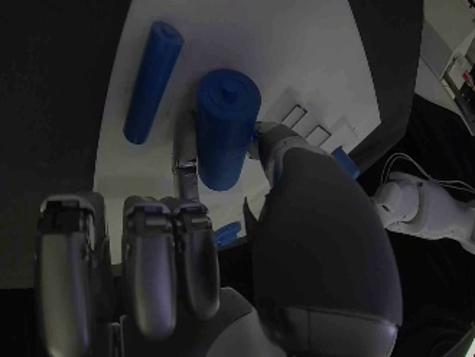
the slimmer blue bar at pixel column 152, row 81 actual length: 0.050 m.
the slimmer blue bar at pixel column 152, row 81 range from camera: 0.075 m.
